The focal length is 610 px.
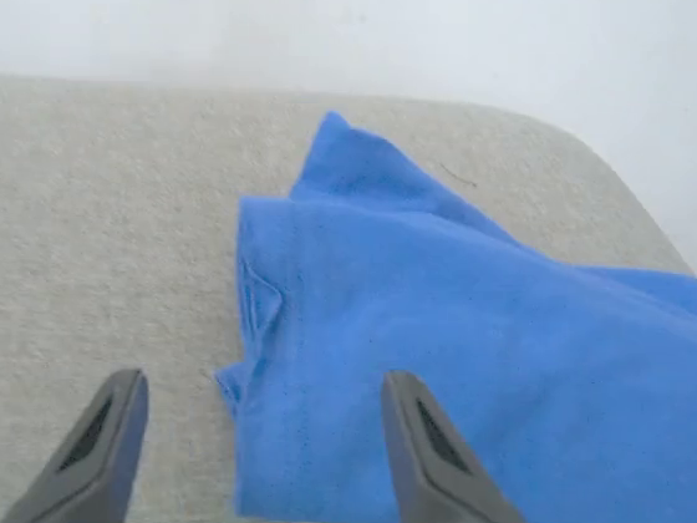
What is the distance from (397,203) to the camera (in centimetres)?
23.2

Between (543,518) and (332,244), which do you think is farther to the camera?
(332,244)

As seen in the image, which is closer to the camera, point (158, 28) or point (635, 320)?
point (635, 320)

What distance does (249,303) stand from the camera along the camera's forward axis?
0.194m

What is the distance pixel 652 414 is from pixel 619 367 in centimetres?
1.5

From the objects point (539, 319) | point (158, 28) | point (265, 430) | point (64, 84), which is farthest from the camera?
point (158, 28)

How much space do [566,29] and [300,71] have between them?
0.200 m

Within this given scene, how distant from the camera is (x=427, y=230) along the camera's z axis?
8.35 inches

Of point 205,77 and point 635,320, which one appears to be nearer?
point 635,320

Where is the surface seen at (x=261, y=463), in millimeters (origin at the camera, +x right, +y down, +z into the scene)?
(-21, 50, 147)

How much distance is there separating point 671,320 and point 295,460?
129mm

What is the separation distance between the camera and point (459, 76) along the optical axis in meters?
0.504

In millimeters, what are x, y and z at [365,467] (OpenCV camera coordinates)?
(4, 52, 155)

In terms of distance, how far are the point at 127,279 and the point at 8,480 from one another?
81 millimetres

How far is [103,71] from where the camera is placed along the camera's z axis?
1.426 ft

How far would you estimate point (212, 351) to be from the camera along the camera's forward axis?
7.77 inches

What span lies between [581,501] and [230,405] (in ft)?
0.323

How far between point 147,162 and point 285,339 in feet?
0.422

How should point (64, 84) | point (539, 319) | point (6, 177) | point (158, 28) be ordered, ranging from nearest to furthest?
point (539, 319) → point (6, 177) → point (64, 84) → point (158, 28)

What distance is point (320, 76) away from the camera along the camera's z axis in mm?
478

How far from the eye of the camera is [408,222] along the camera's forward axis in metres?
0.213

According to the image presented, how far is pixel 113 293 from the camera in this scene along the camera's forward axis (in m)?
0.204

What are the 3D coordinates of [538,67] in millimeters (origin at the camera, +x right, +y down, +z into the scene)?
(145, -150, 512)
